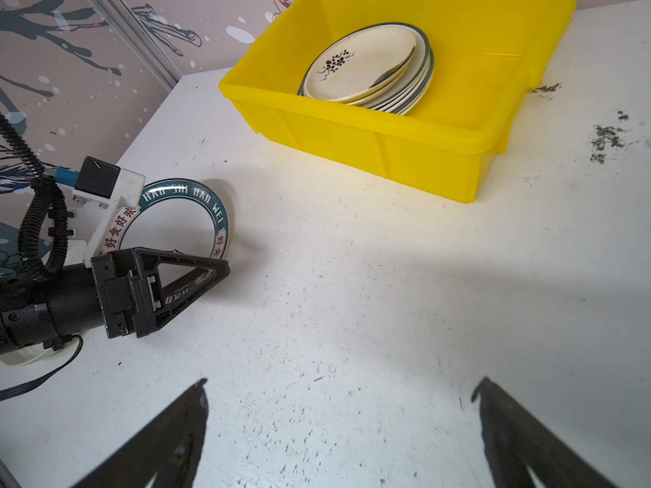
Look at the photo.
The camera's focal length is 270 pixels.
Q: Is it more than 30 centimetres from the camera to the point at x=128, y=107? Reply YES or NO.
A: YES.
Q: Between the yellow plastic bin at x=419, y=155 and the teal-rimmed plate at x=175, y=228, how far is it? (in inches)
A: My estimate is 14.5 inches.
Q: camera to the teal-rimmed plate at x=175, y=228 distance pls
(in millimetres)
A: I'd estimate 434 millimetres.
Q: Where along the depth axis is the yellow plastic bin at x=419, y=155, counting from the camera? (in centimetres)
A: I'd say 24.9 centimetres.
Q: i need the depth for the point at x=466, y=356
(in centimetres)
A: The point at x=466, y=356 sits about 21.9 centimetres away.
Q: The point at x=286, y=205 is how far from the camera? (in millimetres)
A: Close to 374 millimetres.
